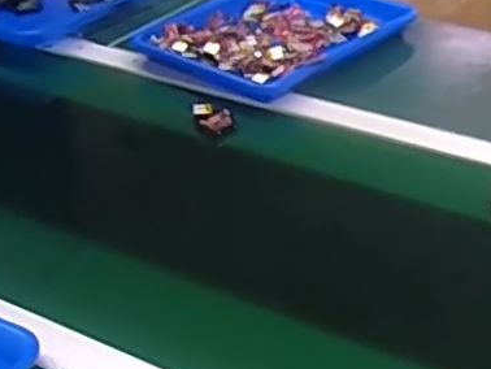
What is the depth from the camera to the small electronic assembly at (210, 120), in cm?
98.4
